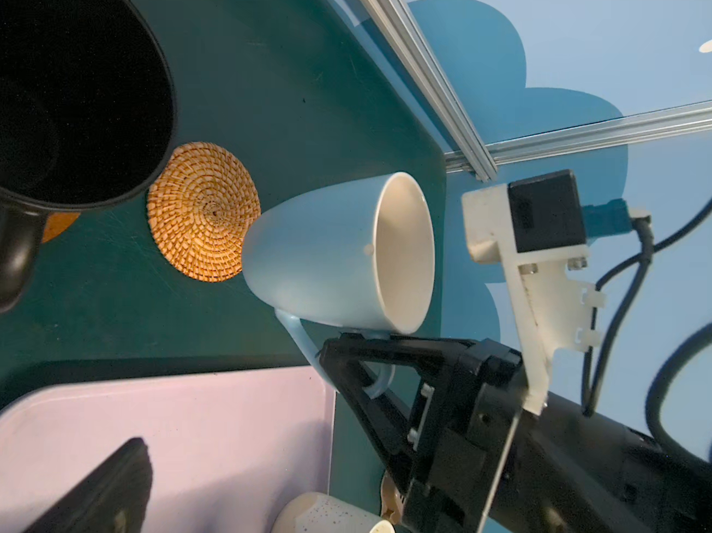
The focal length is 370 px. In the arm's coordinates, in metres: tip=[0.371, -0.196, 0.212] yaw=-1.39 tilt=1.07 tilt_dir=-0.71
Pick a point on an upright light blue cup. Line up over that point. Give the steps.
Upright light blue cup: pixel (326, 253)
Going straight down, the gripper lands at: (42, 363)
Offset right in the image ≈ 0.066 m
Offset up in the image ≈ 0.054 m
Image right, in the arm's axes = (cos(yaw), sin(yaw)) = (cos(-1.39), sin(-1.39)) = (0.180, -0.984)
Image up, in the arm's axes = (-sin(yaw), cos(yaw)) = (0.984, 0.180)
Move = offset right × image right + offset up × image up = 0.066 × (0.180, -0.984) + 0.054 × (0.984, 0.180) = (0.065, -0.055) m
Goal = tip + move = (0.371, -0.196) + (0.065, -0.055) = (0.436, -0.251) m
Length of the move = √(0.065² + (-0.055)²) = 0.085 m
Already lined up (within 0.02 m)? 0.085 ≥ 0.02, so no
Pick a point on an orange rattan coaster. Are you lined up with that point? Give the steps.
Orange rattan coaster: pixel (202, 212)
Going straight down, the gripper lands at: (42, 363)
Offset right in the image ≈ 0.096 m
Offset up in the image ≈ 0.094 m
Image right, in the arm's axes = (cos(yaw), sin(yaw)) = (cos(-1.39), sin(-1.39)) = (0.180, -0.984)
Image up, in the arm's axes = (-sin(yaw), cos(yaw)) = (0.984, 0.180)
Move = offset right × image right + offset up × image up = 0.096 × (0.180, -0.984) + 0.094 × (0.984, 0.180) = (0.110, -0.078) m
Goal = tip + move = (0.371, -0.196) + (0.110, -0.078) = (0.481, -0.274) m
Length of the move = √(0.110² + (-0.078)²) = 0.135 m
Lined up (within 0.02 m)? 0.135 ≥ 0.02, so no
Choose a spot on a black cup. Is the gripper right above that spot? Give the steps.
Black cup: pixel (15, 66)
Going straight down, the gripper lands at: (42, 363)
Offset right in the image ≈ -0.031 m
Offset up in the image ≈ 0.141 m
Image right, in the arm's axes = (cos(yaw), sin(yaw)) = (cos(-1.39), sin(-1.39)) = (0.180, -0.984)
Image up, in the arm's axes = (-sin(yaw), cos(yaw)) = (0.984, 0.180)
Move = offset right × image right + offset up × image up = -0.031 × (0.180, -0.984) + 0.141 × (0.984, 0.180) = (0.133, 0.056) m
Goal = tip + move = (0.371, -0.196) + (0.133, 0.056) = (0.504, -0.140) m
Length of the move = √(0.133² + 0.056²) = 0.144 m
Lined up (within 0.02 m)? 0.144 ≥ 0.02, so no
